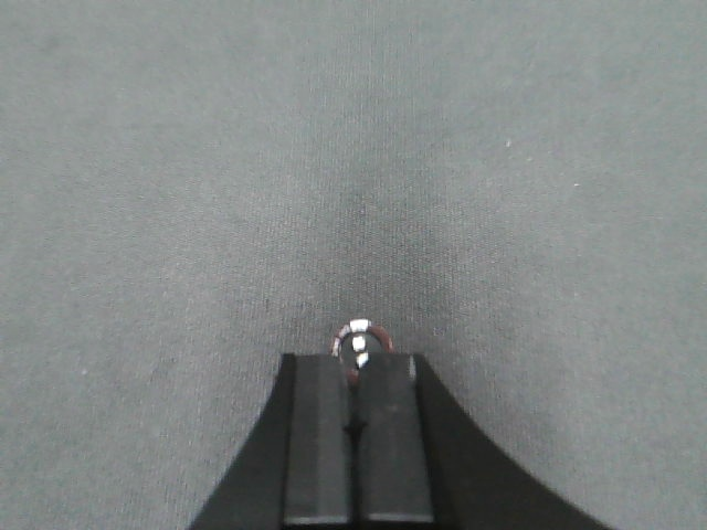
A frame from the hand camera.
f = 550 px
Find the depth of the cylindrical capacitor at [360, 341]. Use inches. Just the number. 6.7
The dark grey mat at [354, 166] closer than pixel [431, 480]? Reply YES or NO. NO.
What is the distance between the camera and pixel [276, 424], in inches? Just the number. 3.4
